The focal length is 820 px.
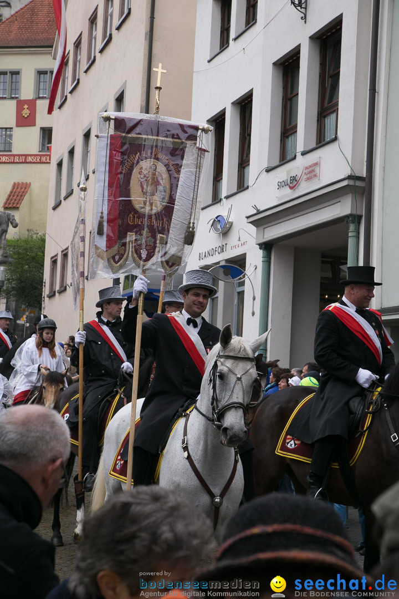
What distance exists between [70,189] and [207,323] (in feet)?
85.0

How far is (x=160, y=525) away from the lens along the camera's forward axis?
7.19 feet

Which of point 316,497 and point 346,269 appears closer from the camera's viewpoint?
point 316,497

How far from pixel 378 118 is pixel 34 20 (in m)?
54.8

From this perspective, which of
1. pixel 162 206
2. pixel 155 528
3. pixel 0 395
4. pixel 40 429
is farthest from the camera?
pixel 0 395

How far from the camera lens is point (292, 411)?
27.8ft

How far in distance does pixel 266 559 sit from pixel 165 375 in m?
5.24

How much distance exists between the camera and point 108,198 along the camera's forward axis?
27.3 feet

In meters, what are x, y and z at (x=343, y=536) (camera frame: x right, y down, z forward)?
(0.31, 0.52, 1.79)

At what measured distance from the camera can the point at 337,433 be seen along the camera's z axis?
712 centimetres

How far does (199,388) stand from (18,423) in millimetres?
4099

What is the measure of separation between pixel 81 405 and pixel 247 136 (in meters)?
11.7

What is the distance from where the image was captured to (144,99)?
79.5 feet

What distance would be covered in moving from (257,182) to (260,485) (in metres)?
10.5

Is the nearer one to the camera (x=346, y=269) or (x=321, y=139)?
(x=346, y=269)

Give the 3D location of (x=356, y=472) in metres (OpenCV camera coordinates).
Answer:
(1.36, 1.49, 7.12)

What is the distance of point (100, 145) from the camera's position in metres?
8.24

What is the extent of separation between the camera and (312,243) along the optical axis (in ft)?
57.0

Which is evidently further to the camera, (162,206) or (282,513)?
(162,206)

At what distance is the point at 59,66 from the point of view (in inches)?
1150

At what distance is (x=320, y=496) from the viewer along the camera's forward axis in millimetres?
7324

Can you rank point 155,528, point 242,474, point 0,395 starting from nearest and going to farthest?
point 155,528, point 242,474, point 0,395

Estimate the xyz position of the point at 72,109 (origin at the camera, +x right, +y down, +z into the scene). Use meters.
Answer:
(-5.09, -7.60, 32.94)
